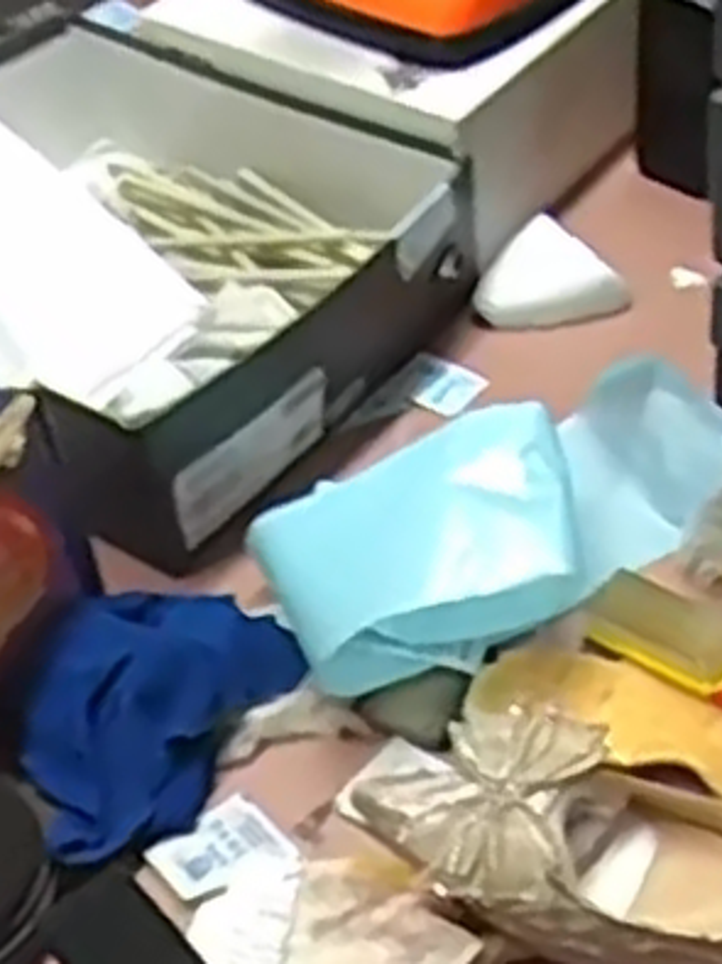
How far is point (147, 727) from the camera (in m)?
0.658
